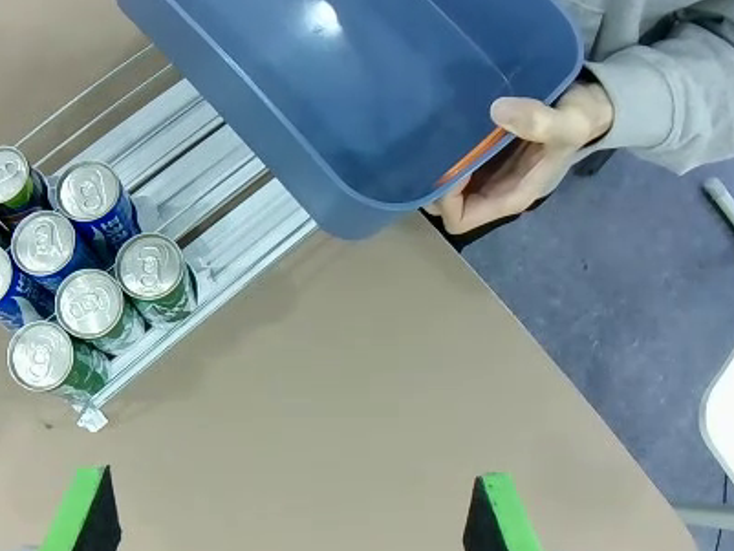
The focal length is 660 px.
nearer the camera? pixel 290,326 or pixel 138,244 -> Pixel 138,244
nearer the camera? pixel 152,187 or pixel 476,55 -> Pixel 476,55
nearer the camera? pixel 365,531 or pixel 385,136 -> Pixel 385,136
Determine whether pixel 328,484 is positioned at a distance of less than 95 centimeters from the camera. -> Yes
